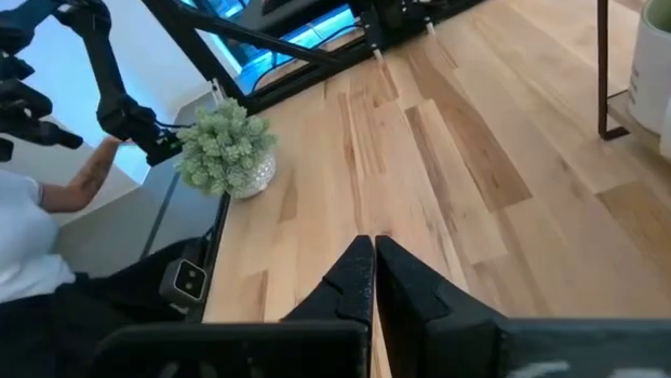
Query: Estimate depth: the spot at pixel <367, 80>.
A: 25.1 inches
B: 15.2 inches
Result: A
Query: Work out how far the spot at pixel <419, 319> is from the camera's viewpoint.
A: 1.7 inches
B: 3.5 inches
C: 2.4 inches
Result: C
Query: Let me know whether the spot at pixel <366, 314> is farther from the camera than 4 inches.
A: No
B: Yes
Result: A
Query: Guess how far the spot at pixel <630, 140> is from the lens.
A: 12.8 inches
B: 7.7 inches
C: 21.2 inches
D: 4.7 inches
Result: A
